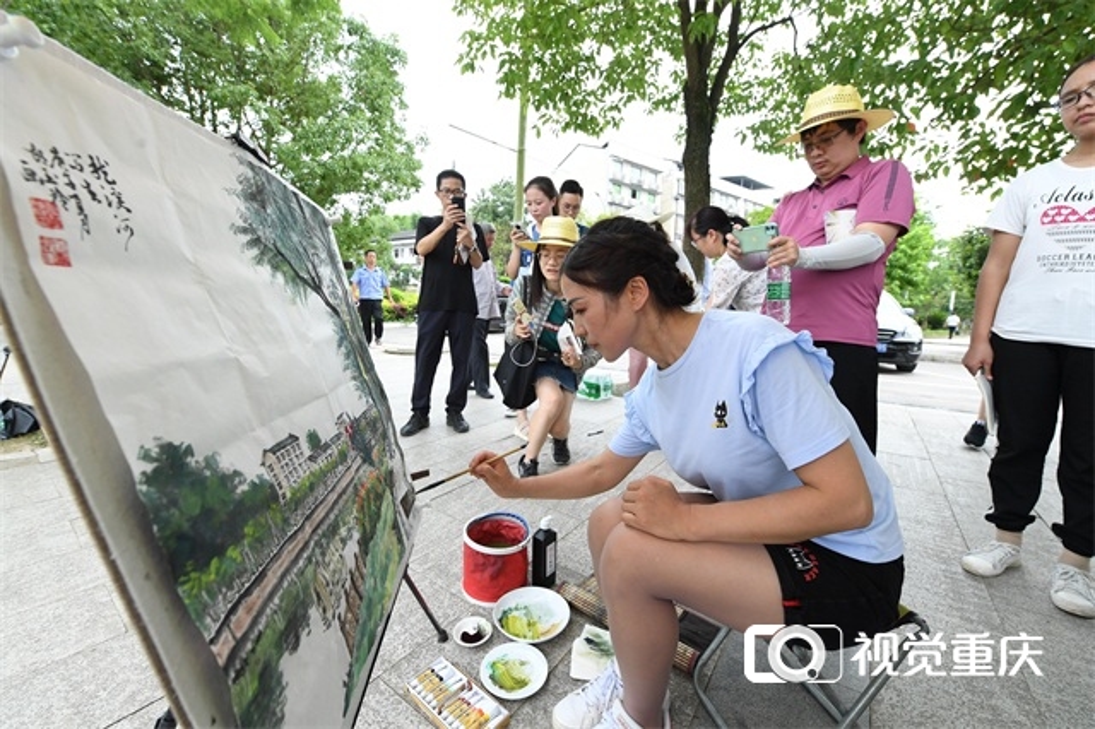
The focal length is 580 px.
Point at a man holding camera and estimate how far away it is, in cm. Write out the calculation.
Pixel: (443, 300)
Edges: (426, 426), (454, 170)
Apparent size = √((454 - 426)² + (426 - 170)²) = 258 px
Real size ≈ 146.6 cm
Distance from the camera = focal length × real size / apparent size = 580 × 146.6 / 258 = 329.6 cm
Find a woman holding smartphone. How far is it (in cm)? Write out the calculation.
Pixel: (524, 255)
Edges: (514, 433), (538, 177)
Apparent size = √((538 - 514)² + (433 - 177)²) = 257 px
Real size ≈ 140.6 cm
Distance from the camera = focal length × real size / apparent size = 580 × 140.6 / 257 = 317.3 cm
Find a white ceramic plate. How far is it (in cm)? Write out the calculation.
Pixel: (532, 613)
Edges: (495, 611), (568, 615)
Apparent size = √((568 - 495)² + (615 - 611)²) = 73 px
Real size ≈ 21.8 cm
Distance from the camera = focal length × real size / apparent size = 580 × 21.8 / 73 = 173.2 cm
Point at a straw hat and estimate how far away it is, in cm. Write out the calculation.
Pixel: (837, 110)
Edges: (781, 139), (892, 112)
Apparent size = √((892 - 781)² + (139 - 112)²) = 114 px
Real size ≈ 35.8 cm
Distance from the camera = focal length × real size / apparent size = 580 × 35.8 / 114 = 182.1 cm
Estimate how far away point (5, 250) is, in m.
0.657
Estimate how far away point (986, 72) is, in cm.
268.3
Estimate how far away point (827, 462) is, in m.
1.127
